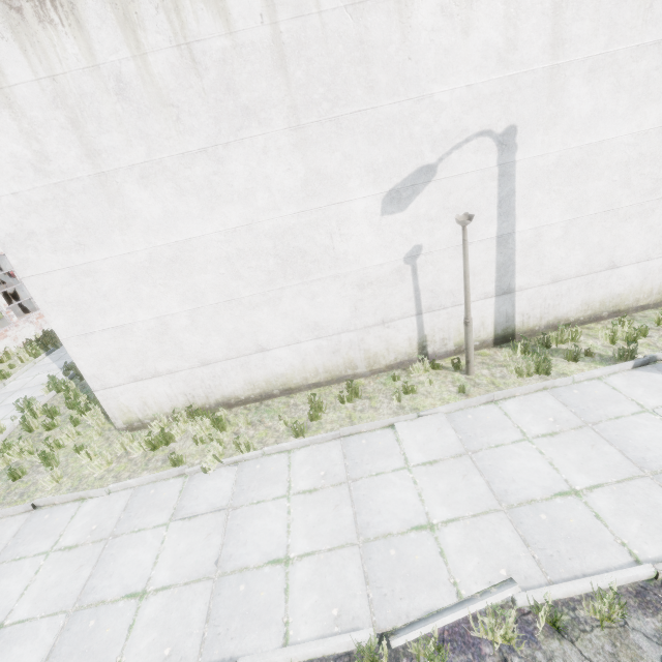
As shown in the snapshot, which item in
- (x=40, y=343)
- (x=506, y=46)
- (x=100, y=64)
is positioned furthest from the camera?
(x=40, y=343)

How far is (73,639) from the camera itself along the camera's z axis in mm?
4156

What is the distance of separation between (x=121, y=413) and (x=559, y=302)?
10.4 meters

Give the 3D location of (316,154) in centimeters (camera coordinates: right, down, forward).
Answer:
(-27, -313, 588)

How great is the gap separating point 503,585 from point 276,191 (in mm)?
6536

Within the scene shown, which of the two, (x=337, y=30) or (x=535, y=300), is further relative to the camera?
(x=535, y=300)

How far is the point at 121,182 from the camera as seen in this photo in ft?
18.9

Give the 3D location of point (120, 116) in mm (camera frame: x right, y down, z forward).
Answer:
(-3421, -3488, 5379)

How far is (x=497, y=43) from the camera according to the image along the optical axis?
17.9 ft

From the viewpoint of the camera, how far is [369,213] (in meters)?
6.38

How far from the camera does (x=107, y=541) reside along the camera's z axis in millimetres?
5344

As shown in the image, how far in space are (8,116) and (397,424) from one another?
8226 millimetres

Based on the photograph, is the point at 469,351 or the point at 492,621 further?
the point at 469,351

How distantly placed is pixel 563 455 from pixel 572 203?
496 centimetres

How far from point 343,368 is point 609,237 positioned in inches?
251

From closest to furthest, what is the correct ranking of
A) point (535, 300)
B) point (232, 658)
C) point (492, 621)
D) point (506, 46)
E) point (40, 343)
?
point (492, 621) < point (232, 658) < point (506, 46) < point (535, 300) < point (40, 343)

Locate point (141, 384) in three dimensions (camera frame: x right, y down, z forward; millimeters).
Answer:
(-4258, 1195, 7426)

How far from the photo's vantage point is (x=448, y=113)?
581cm

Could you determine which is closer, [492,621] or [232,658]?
[492,621]

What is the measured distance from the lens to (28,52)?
495cm

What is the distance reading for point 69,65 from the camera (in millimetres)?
5059

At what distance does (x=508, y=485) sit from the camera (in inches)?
187

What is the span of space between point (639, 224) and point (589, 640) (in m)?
7.64
